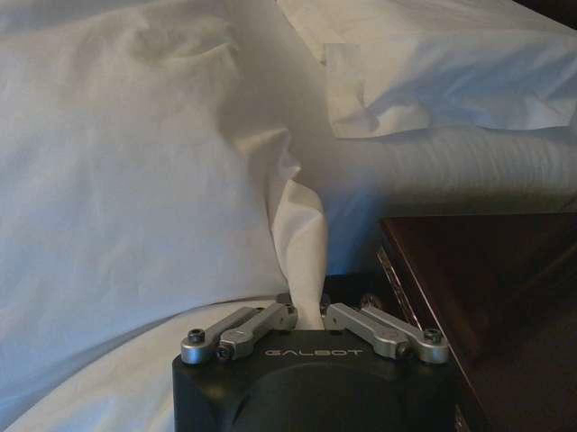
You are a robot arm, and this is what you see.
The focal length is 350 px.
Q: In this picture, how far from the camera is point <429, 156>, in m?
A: About 0.446m
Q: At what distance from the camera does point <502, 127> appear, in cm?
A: About 47.9cm
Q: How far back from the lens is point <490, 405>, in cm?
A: About 26.2cm
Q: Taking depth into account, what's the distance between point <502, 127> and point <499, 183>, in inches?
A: About 3.1in
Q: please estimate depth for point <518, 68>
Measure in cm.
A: About 44.5cm
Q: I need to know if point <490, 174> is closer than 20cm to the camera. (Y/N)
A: N
